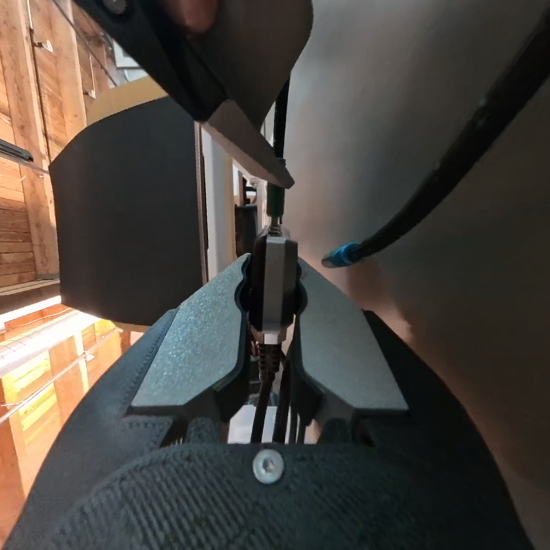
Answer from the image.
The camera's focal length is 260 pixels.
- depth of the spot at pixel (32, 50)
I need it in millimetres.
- Maybe 3655 mm.
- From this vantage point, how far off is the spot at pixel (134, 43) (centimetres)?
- 7.6 cm from the camera.
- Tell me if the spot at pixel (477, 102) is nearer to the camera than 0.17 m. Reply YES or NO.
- YES
